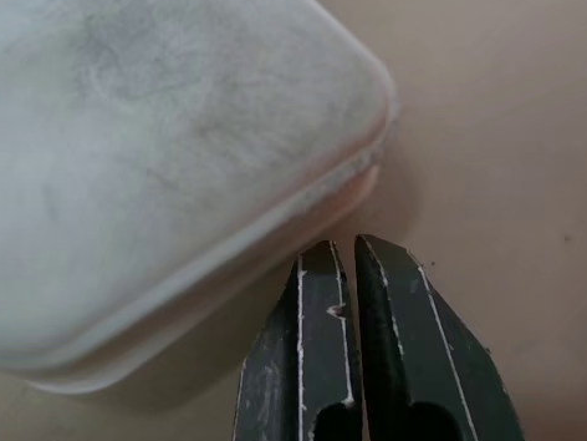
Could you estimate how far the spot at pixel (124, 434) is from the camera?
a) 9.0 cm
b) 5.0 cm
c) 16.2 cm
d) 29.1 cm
a)
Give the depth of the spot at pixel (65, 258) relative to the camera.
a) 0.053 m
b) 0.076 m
b)
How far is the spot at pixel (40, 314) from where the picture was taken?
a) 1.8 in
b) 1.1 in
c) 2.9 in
c)
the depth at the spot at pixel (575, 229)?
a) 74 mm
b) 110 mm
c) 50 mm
b)
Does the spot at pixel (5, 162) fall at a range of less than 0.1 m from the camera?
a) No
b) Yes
b)
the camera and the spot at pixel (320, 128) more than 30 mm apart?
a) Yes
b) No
a)
